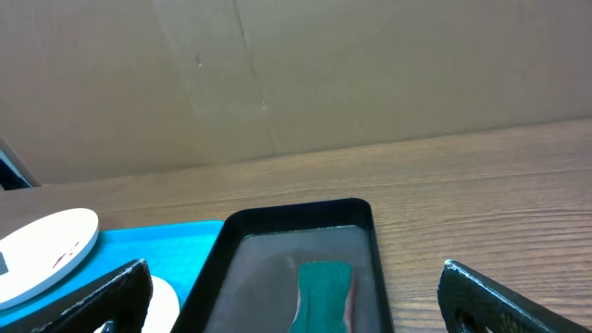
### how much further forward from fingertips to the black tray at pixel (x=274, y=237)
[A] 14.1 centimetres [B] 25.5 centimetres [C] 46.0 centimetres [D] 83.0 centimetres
B

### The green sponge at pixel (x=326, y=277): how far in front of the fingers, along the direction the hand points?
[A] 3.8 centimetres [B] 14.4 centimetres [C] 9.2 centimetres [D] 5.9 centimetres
B

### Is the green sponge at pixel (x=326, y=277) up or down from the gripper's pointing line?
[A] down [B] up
A

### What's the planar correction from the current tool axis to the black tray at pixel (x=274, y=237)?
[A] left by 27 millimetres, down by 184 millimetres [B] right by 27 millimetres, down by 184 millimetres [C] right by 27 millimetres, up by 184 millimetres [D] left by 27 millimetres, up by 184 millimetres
A

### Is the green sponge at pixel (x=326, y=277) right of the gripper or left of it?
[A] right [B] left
A

